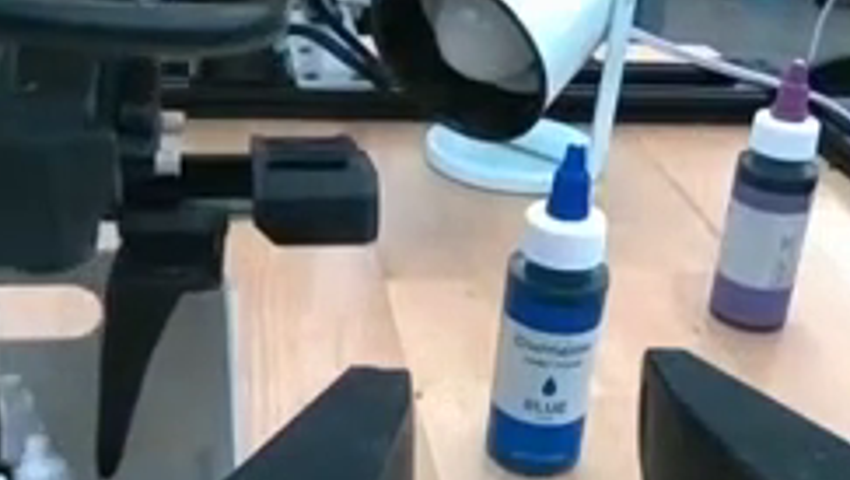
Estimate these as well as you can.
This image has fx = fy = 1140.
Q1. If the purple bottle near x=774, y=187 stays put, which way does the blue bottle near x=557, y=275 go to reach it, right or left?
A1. Right

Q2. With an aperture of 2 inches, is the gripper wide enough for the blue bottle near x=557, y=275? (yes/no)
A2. Yes

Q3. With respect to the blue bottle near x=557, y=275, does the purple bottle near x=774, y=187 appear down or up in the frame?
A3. Up

